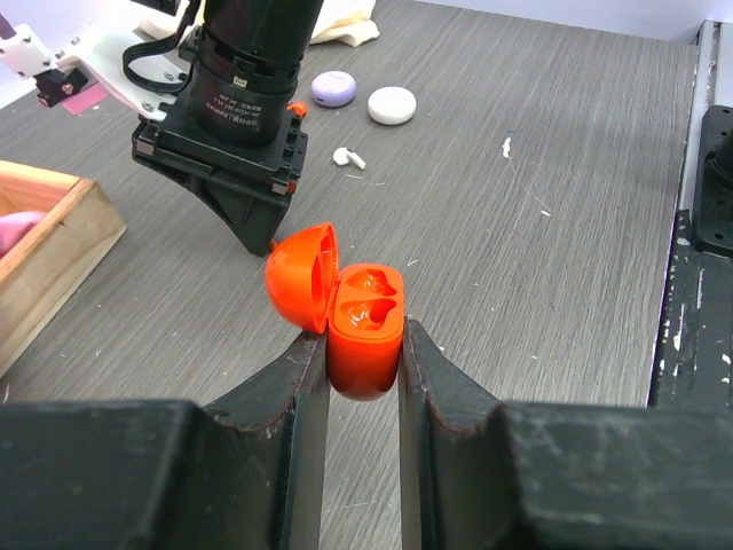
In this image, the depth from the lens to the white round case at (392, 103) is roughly 452 millimetres.
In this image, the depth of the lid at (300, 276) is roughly 113 millimetres.
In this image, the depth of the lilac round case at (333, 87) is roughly 472 millimetres.
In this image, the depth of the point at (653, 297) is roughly 318 millimetres.
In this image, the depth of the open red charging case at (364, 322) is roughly 124 millimetres.
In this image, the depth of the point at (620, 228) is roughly 359 millimetres.
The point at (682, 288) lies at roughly 321 millimetres from the camera.
